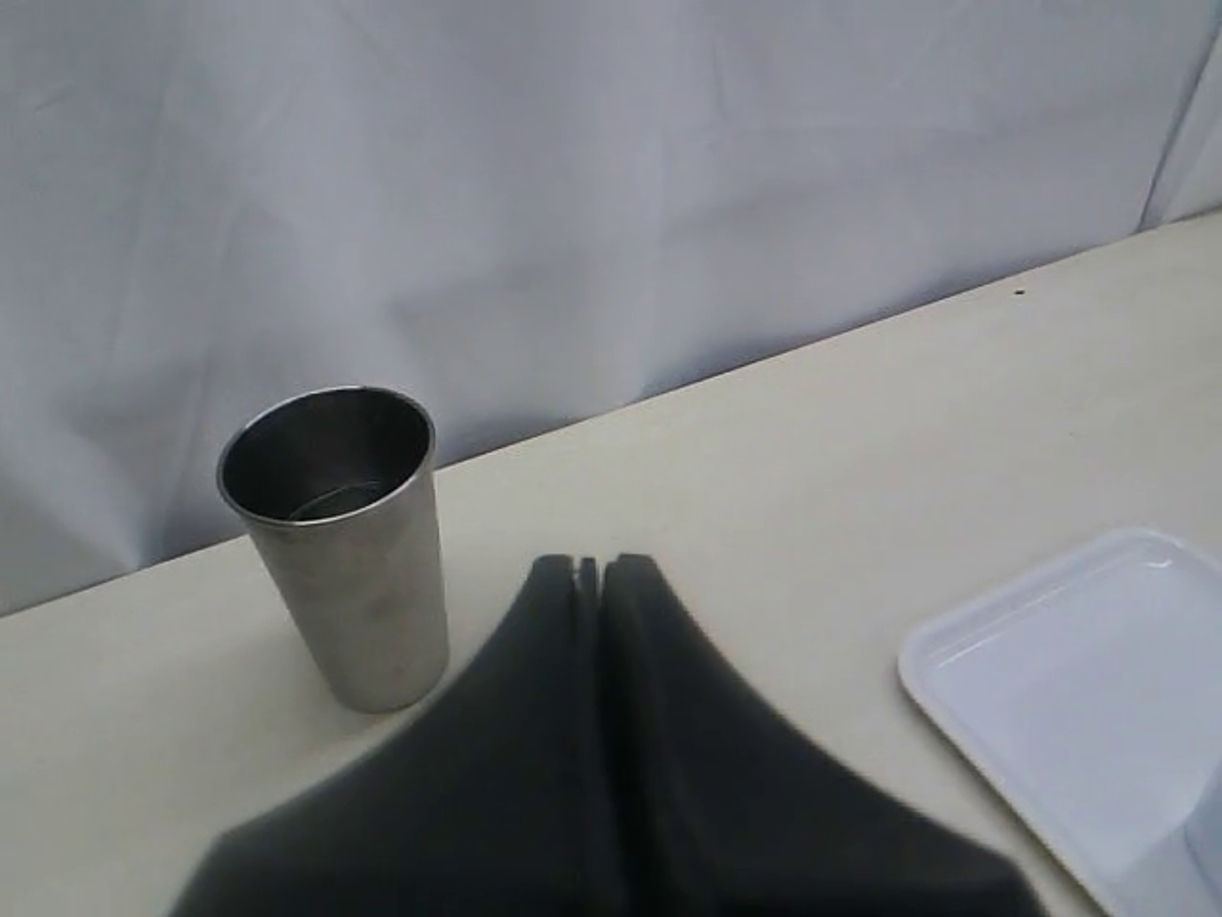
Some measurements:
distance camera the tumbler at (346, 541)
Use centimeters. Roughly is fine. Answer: I'd say 38 cm.
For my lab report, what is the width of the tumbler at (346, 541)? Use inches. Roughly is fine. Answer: That'd be about 3 in.
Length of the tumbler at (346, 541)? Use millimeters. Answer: 151 mm or so.
